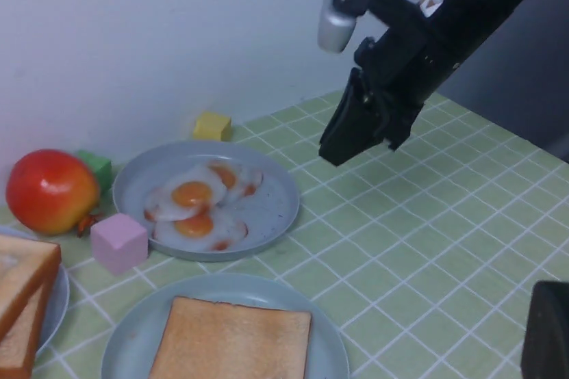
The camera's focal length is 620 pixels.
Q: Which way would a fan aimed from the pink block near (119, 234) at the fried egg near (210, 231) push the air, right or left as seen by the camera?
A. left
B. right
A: B. right
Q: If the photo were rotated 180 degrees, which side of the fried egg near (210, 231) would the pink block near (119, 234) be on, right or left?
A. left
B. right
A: B. right
